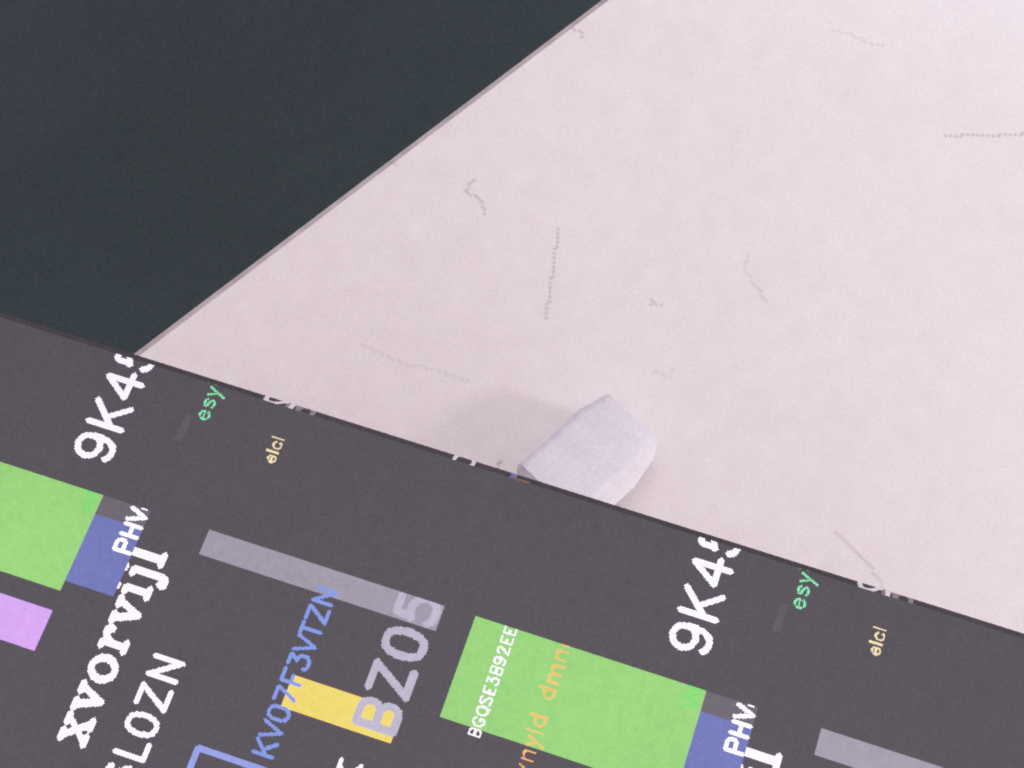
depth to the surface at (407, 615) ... 6.9in
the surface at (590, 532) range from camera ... 7.0in
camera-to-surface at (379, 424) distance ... 14.3in
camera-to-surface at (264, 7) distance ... 28.7in
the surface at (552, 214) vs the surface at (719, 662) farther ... the surface at (552, 214)
